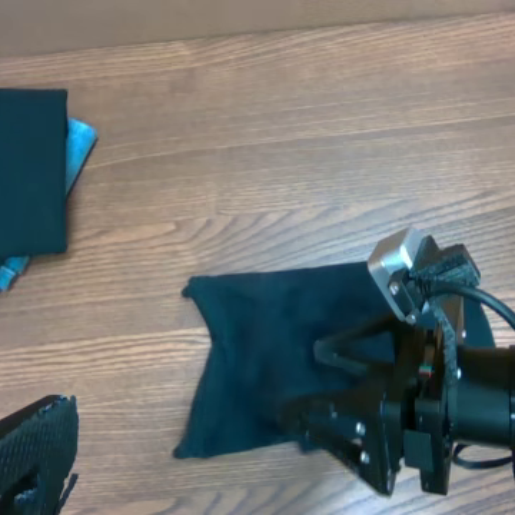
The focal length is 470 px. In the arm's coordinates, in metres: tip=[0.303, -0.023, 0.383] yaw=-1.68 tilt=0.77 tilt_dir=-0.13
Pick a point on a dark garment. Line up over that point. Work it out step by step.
Dark garment: at (271, 312)
Going straight down, the gripper lands at: (287, 411)
Offset right in the image ≈ -0.018 m
Offset up in the image ≈ 0.099 m
Image right, in the arm's axes = (cos(yaw), sin(yaw)) = (cos(-1.68), sin(-1.68)) = (-0.109, -0.994)
Image up, in the arm's axes = (-sin(yaw), cos(yaw)) = (0.994, -0.109)
Move = offset right × image right + offset up × image up = -0.018 × (-0.109, -0.994) + 0.099 × (0.994, -0.109) = (0.100, 0.007) m
Target = tip + move = (0.303, -0.023) + (0.100, 0.007) = (0.403, -0.016) m
Distance to move = √(0.100² + 0.007²) = 0.100 m
Lined up before moving (within 0.02 m)? 0.100 ≥ 0.02, so no
